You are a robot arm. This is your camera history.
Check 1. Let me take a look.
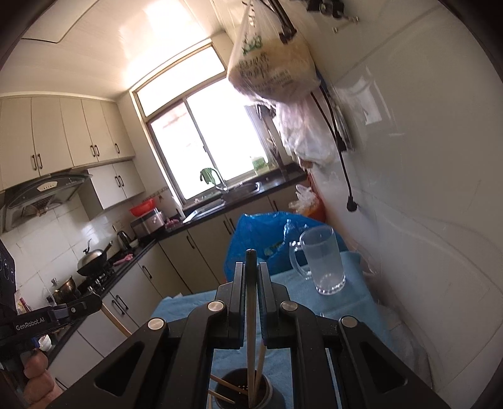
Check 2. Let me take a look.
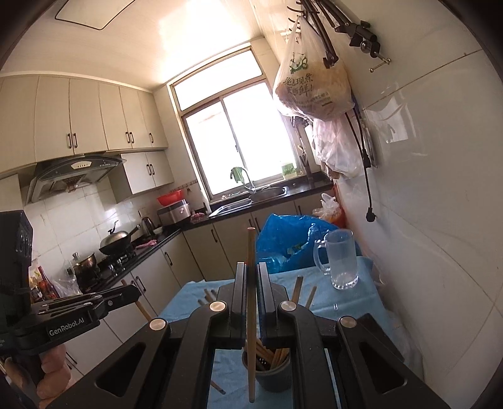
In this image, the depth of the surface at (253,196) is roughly 1.7 m.
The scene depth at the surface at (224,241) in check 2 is 1.8 m.
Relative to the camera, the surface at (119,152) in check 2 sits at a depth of 1.4 m.
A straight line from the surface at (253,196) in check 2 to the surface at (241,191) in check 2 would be 0.6 m long.
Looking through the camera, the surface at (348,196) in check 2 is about 1.0 m away.
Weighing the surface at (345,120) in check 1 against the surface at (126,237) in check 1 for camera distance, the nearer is the surface at (345,120) in check 1.
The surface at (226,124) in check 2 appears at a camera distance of 2.1 m.
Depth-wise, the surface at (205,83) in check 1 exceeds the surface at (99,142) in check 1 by 0.3 m.
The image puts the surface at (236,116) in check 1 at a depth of 1.8 m.
